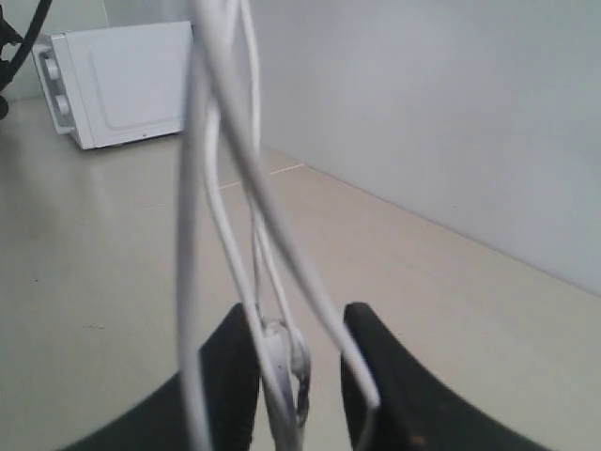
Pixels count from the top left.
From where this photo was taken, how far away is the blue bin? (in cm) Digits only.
No blue bin in this image
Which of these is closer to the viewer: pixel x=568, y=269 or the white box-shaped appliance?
pixel x=568, y=269
